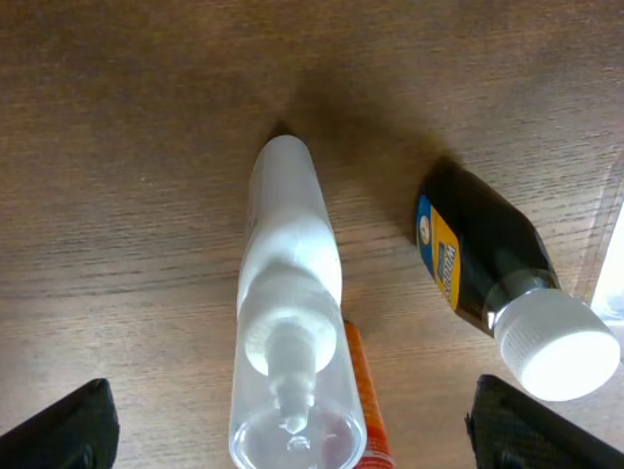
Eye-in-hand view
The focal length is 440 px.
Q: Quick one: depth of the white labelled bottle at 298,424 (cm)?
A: Approximately 9.2 centimeters
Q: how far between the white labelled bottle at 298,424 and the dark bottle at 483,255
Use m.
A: Approximately 0.100 meters
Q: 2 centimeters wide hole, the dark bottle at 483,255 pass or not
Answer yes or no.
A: No
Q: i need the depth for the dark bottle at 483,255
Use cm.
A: Approximately 15.9 centimeters
